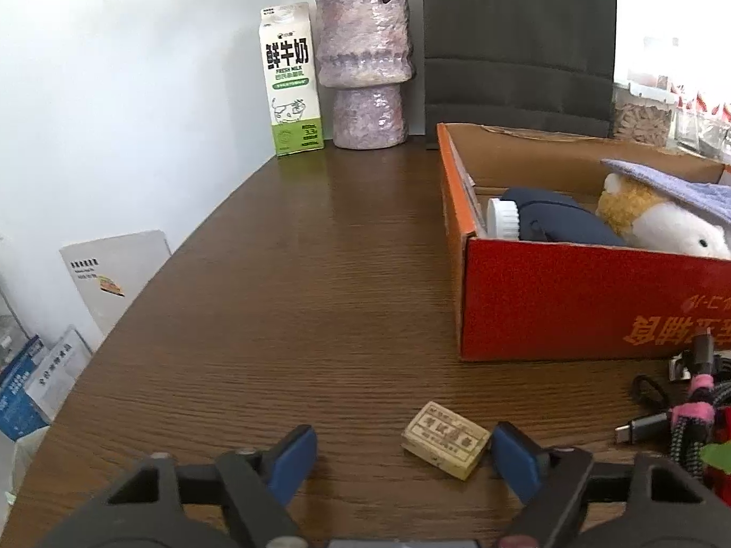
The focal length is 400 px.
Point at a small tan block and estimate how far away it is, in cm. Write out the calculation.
Location: (444, 446)
Endpoints: (411, 420), (480, 459)
Span in pixels = sqrt((480 - 411)**2 + (459 - 420)**2) = 79 px
True span ~ 3.3 cm
Depth = focal length * true span / span in pixels = 400 * 3.3 / 79 = 16.7 cm
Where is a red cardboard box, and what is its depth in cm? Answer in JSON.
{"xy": [610, 308], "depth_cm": 16.9}
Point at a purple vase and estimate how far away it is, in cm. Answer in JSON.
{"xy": [364, 64], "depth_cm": 41.5}
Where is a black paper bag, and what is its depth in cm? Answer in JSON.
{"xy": [520, 53], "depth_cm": 39.9}
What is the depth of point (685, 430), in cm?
13.7
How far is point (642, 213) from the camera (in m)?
0.24
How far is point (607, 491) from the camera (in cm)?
8.7
